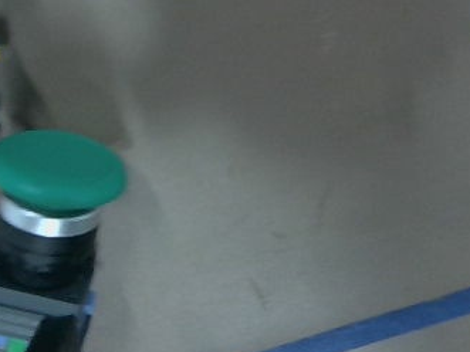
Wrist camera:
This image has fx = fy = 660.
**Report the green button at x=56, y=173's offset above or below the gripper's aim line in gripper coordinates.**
Up: 33 millimeters.

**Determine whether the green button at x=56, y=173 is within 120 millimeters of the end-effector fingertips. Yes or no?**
Yes.

